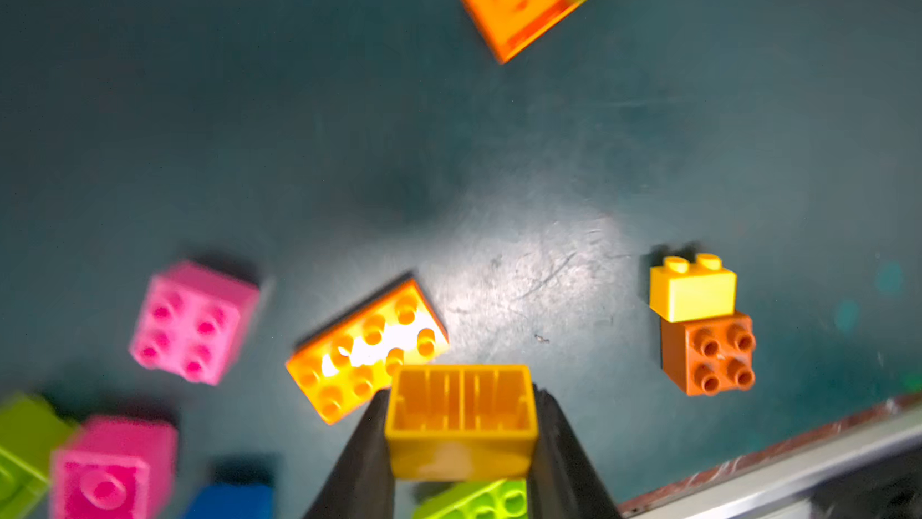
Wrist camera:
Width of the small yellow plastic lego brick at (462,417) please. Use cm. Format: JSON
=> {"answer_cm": 3}
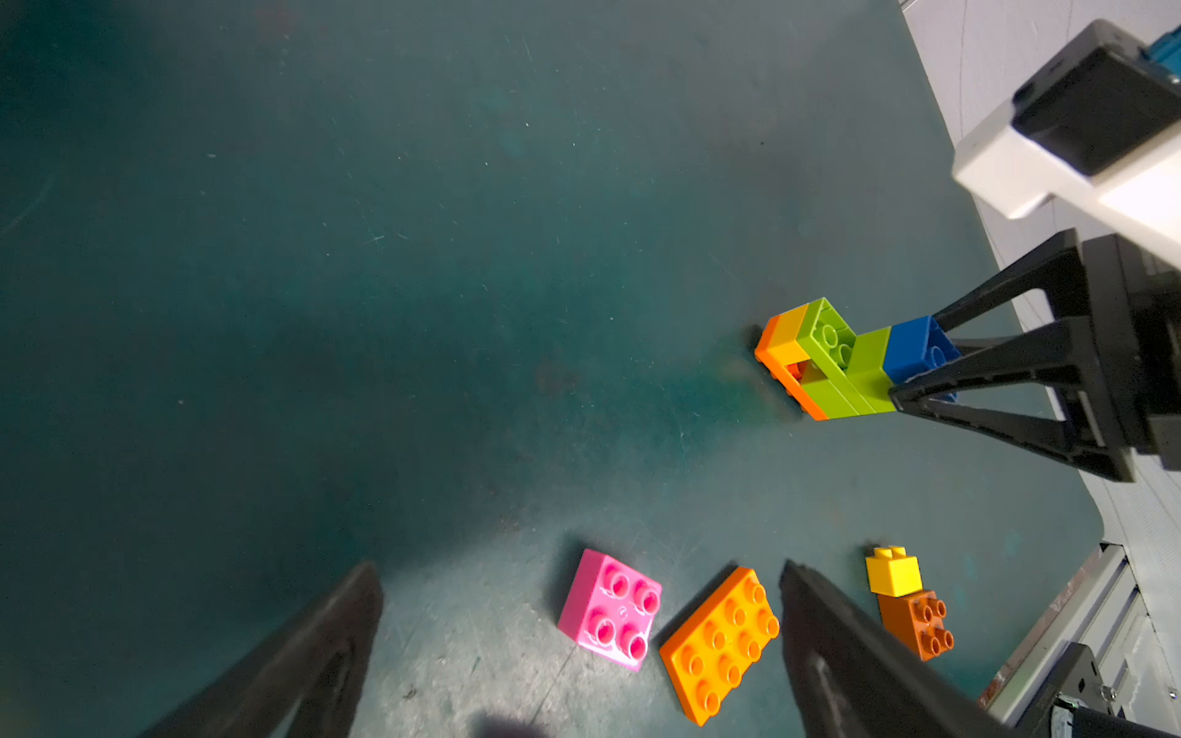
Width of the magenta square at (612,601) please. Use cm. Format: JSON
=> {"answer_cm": 4}
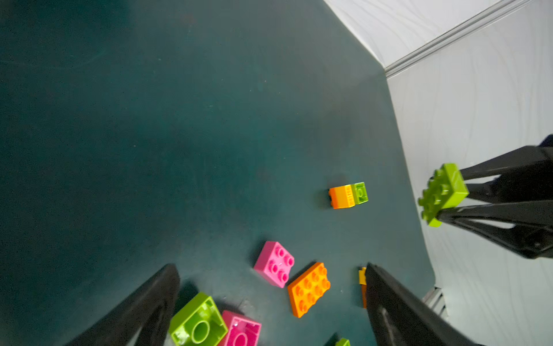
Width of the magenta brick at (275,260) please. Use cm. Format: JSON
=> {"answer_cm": 4}
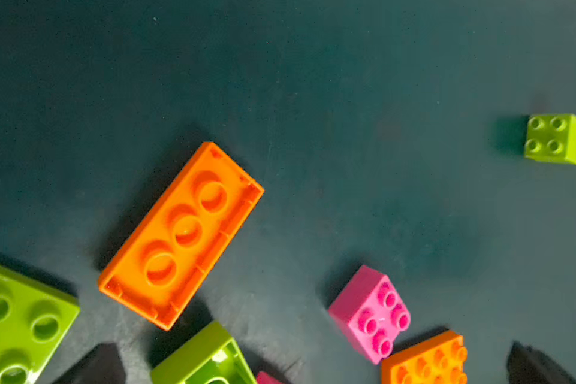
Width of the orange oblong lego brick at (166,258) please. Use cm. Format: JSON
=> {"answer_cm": 3}
